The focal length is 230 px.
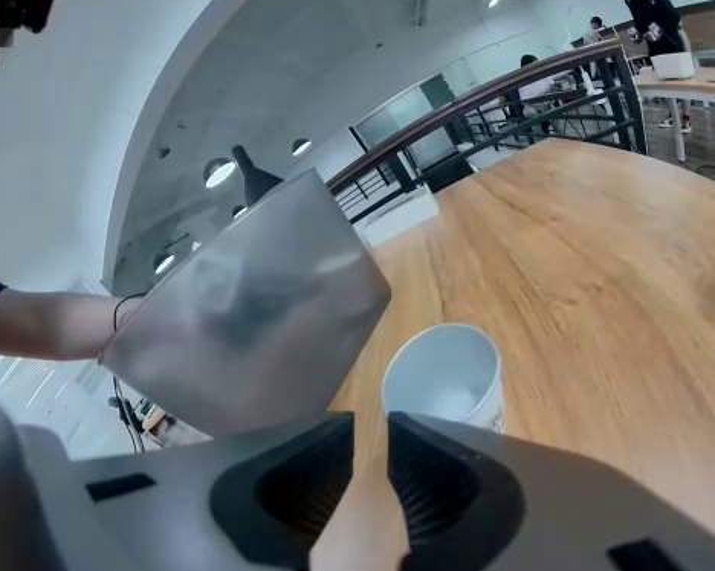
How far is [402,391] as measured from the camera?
150 millimetres

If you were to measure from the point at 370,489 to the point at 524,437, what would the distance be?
5.60 inches

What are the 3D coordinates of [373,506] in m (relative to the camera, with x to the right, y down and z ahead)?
(0.011, 0.194, 0.152)

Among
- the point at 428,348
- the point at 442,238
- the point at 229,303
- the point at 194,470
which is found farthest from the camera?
the point at 442,238

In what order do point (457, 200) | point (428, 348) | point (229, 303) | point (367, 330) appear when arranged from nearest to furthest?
1. point (428, 348)
2. point (229, 303)
3. point (367, 330)
4. point (457, 200)

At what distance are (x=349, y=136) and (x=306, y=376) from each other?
21.849 feet

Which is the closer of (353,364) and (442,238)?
(353,364)

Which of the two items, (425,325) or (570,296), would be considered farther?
(425,325)

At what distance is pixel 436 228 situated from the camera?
49.7cm

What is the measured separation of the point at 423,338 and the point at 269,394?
18.2 cm

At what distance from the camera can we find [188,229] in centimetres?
448.2

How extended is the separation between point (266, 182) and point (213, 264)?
1.622ft

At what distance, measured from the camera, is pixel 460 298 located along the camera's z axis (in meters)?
0.282

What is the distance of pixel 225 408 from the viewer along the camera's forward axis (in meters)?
0.197

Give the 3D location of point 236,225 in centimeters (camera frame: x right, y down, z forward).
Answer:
(-12.3, -6.2, 21.7)

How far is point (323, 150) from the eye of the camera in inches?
223.28

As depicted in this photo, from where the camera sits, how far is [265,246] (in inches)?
9.40

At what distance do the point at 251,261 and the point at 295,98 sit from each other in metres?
5.246

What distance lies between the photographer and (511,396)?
0.156 metres

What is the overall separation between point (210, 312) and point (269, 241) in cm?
9.5

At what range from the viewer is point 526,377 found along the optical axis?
158mm

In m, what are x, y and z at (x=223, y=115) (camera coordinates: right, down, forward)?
(-2.213, -2.810, 3.056)

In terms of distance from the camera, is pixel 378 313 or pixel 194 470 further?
pixel 378 313
